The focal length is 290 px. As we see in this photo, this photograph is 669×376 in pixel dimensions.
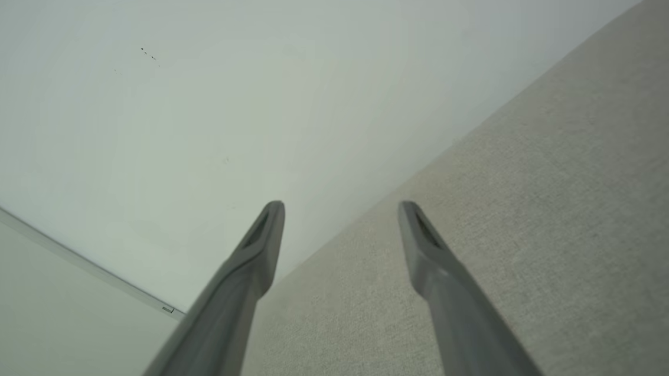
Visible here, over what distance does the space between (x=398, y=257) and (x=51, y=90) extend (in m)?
0.87

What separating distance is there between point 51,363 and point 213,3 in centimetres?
99.4

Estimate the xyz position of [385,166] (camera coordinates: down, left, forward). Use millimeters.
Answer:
(-50, -116, 658)

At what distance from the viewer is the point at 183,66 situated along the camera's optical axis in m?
0.60

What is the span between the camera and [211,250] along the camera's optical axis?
0.85 metres

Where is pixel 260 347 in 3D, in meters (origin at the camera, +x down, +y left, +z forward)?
(0.252, 0.117, 0.446)

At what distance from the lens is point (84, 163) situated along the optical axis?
0.75 meters

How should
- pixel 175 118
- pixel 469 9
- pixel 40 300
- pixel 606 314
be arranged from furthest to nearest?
1. pixel 40 300
2. pixel 175 118
3. pixel 469 9
4. pixel 606 314

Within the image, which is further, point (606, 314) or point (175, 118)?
point (175, 118)

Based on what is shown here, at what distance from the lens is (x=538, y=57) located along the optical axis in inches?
20.34

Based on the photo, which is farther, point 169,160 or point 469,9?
point 169,160

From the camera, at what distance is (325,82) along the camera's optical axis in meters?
0.58

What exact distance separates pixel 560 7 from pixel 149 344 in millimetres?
1349

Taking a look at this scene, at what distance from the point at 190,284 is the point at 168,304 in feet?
0.55

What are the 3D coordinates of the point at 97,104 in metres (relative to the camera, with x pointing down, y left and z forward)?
(-0.196, 0.555, 0.661)

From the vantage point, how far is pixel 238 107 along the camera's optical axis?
2.059ft

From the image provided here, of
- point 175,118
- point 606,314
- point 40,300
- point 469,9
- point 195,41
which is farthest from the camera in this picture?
point 40,300

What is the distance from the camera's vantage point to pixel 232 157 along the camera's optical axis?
69.2 cm

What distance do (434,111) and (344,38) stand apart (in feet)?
0.75

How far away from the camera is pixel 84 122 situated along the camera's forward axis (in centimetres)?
68.8

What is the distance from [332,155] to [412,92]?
21.6 cm

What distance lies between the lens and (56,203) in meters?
0.83

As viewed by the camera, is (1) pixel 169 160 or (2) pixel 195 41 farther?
(1) pixel 169 160
